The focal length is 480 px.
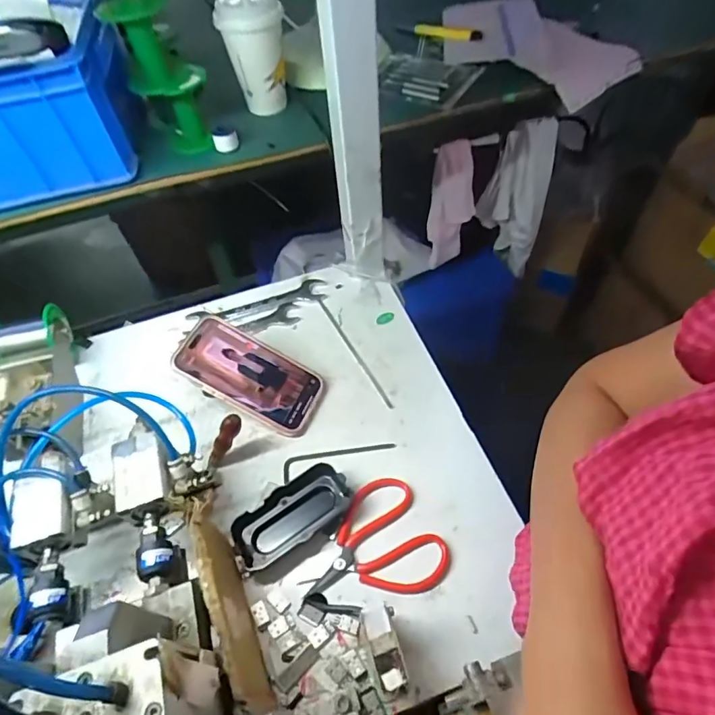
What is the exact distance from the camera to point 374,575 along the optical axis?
414 millimetres

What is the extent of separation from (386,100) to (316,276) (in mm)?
235

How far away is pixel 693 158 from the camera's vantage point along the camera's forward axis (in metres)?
0.91

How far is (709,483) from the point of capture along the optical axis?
0.21m

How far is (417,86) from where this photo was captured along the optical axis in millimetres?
615

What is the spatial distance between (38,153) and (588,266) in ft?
3.57

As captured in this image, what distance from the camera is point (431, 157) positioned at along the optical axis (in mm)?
885

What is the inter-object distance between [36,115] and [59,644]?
0.46 m

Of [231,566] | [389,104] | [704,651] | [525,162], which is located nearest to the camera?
[704,651]

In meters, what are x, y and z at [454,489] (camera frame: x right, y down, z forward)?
(0.092, 0.125, 0.451)

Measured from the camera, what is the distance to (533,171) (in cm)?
93.2

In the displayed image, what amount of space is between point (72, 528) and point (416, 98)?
1.967 feet

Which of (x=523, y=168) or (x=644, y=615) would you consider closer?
(x=644, y=615)

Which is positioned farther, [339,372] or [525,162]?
[525,162]

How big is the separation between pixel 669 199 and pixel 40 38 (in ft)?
3.55

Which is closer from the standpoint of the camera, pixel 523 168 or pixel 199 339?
pixel 199 339

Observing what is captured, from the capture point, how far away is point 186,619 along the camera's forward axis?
0.32 meters

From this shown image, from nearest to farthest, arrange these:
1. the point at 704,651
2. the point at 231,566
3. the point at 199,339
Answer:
the point at 704,651, the point at 231,566, the point at 199,339

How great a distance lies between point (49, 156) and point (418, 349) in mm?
440

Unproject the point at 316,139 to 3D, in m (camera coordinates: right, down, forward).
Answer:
(-0.050, -0.263, 0.574)

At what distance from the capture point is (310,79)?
62.3 centimetres

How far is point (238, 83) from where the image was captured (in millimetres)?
609

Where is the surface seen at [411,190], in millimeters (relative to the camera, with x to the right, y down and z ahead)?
(119, -367, 1045)
